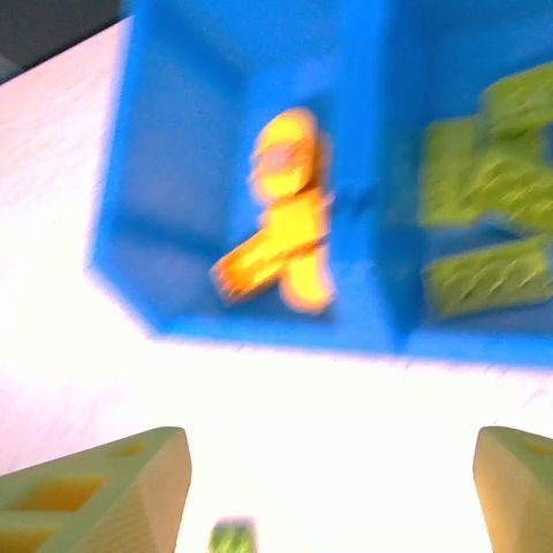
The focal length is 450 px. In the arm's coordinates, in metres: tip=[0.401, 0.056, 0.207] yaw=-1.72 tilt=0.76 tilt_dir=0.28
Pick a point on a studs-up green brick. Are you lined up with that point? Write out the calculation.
Studs-up green brick: at (508, 275)
Spot straight below the gripper: (451, 401)
Gap right in the image ≈ 0.038 m
Gap up in the image ≈ 0.068 m
Image right, in the arm's axes = (cos(yaw), sin(yaw)) = (cos(-1.72), sin(-1.72)) = (-0.149, -0.989)
Image up, in the arm's axes = (-sin(yaw), cos(yaw)) = (0.989, -0.149)
Move = gap right × image right + gap up × image up = 0.038 × (-0.149, -0.989) + 0.068 × (0.989, -0.149) = (0.062, -0.048) m
Goal = tip + move = (0.401, 0.056) + (0.062, -0.048) = (0.463, 0.008) m
Distance to move = √(0.062² + (-0.048)²) = 0.078 m
Lined up (within 0.02 m)? 0.078 ≥ 0.02, so no
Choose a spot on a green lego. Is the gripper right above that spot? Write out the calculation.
Green lego: at (542, 198)
Spot straight below the gripper: (451, 401)
Gap right in the image ≈ 0.060 m
Gap up in the image ≈ 0.108 m
Image right, in the arm's axes = (cos(yaw), sin(yaw)) = (cos(-1.72), sin(-1.72)) = (-0.149, -0.989)
Image up, in the arm's axes = (-sin(yaw), cos(yaw)) = (0.989, -0.149)
Move = gap right × image right + gap up × image up = 0.060 × (-0.149, -0.989) + 0.108 × (0.989, -0.149) = (0.098, -0.075) m
Goal = tip + move = (0.401, 0.056) + (0.098, -0.075) = (0.499, -0.019) m
Distance to move = √(0.098² + (-0.075)²) = 0.123 m
Lined up (within 0.02 m)? 0.123 ≥ 0.02, so no
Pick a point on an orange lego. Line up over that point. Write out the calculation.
Orange lego: at (285, 254)
Spot straight below the gripper: (451, 401)
Gap right in the image ≈ -0.087 m
Gap up in the image ≈ 0.090 m
Image right, in the arm's axes = (cos(yaw), sin(yaw)) = (cos(-1.72), sin(-1.72)) = (-0.149, -0.989)
Image up, in the arm's axes = (-sin(yaw), cos(yaw)) = (0.989, -0.149)
Move = gap right × image right + gap up × image up = -0.087 × (-0.149, -0.989) + 0.090 × (0.989, -0.149) = (0.102, 0.073) m
Goal = tip + move = (0.401, 0.056) + (0.102, 0.073) = (0.503, 0.129) m
Distance to move = √(0.102² + 0.073²) = 0.125 m
Lined up before the move (within 0.02 m)? 0.125 ≥ 0.02, so no
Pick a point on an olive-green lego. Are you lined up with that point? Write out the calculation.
Olive-green lego: at (224, 532)
Spot straight below the gripper: (451, 401)
Gap right in the image ≈ -0.157 m
Gap up in the image ≈ -0.088 m
Image right, in the arm's axes = (cos(yaw), sin(yaw)) = (cos(-1.72), sin(-1.72)) = (-0.149, -0.989)
Image up, in the arm's axes = (-sin(yaw), cos(yaw)) = (0.989, -0.149)
Move = gap right × image right + gap up × image up = -0.157 × (-0.149, -0.989) + (-0.088) × (0.989, -0.149) = (-0.064, 0.168) m
Goal = tip + move = (0.401, 0.056) + (-0.064, 0.168) = (0.337, 0.224) m
Distance to move = √((-0.064)² + 0.168²) = 0.180 m
Lined up (within 0.02 m)? 0.180 ≥ 0.02, so no
